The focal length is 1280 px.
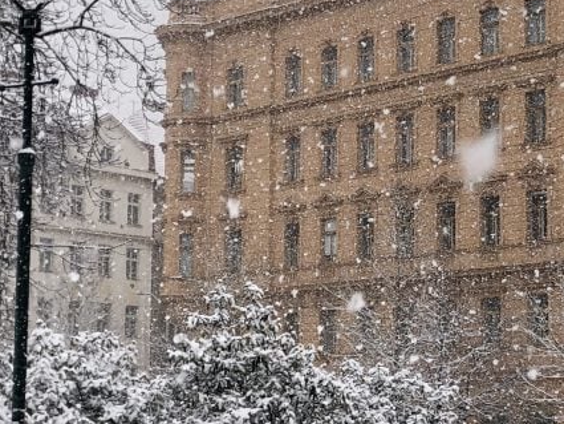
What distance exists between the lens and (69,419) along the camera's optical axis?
13126mm

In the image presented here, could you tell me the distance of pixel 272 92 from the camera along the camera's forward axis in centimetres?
5798

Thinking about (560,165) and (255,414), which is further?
(560,165)

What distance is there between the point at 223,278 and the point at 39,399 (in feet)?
130

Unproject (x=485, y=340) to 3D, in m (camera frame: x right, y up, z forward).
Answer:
(7.50, -4.75, 46.99)

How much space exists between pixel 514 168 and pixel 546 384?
8.75 meters

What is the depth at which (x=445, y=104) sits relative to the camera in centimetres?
5204

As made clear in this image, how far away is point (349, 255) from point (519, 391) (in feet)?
36.8

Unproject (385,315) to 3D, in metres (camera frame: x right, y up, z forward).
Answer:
(4.04, -4.04, 49.87)

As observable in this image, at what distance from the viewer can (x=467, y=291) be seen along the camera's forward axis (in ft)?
162

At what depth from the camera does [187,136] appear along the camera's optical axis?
197 feet

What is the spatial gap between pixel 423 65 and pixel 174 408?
40.3m

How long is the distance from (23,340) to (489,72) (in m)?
40.9

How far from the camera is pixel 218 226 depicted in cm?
5858

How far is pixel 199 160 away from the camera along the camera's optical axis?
59829 millimetres

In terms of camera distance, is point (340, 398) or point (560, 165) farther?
point (560, 165)

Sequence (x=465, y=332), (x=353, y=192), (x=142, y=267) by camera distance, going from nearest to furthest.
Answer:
(x=465, y=332) → (x=353, y=192) → (x=142, y=267)

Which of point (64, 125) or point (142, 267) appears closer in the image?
point (64, 125)

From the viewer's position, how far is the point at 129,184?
244 feet

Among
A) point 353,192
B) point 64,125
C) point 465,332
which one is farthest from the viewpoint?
point 353,192

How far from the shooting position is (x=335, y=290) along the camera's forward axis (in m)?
53.7

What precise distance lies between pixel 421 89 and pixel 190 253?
1365 centimetres

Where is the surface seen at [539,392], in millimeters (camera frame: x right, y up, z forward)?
(9032, -6331, 44499)
